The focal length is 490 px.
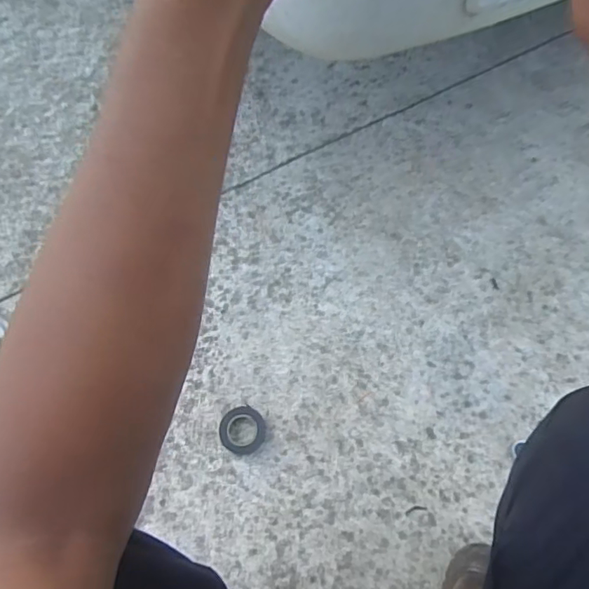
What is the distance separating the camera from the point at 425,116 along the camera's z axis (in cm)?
85.9

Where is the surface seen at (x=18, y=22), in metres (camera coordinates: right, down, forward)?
(-0.516, -0.510, 0.920)

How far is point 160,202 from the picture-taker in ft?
0.634

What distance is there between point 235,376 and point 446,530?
1.077 feet

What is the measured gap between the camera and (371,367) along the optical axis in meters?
0.668

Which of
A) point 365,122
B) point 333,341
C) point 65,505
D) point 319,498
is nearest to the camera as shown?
point 65,505

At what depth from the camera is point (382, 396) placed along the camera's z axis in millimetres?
653

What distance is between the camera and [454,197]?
0.771 metres

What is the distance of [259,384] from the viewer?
2.219 feet

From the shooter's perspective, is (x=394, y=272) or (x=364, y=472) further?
(x=394, y=272)

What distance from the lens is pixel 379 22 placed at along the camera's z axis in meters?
0.350

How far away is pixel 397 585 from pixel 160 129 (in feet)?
1.980

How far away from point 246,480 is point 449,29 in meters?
0.542

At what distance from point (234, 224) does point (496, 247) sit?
1.303 ft

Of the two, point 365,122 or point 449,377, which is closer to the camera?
point 449,377

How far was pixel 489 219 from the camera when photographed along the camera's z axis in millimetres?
758

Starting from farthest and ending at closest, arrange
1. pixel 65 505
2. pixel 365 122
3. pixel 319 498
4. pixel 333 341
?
1. pixel 365 122
2. pixel 333 341
3. pixel 319 498
4. pixel 65 505

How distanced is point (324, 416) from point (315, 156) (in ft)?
1.390

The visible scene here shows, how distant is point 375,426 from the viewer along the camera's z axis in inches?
25.37

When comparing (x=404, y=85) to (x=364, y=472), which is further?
(x=404, y=85)

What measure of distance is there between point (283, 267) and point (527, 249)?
366 mm

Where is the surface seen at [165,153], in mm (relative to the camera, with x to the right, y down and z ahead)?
(-49, -54, 189)

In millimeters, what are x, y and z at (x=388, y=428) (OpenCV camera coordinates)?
(123, 174, 640)
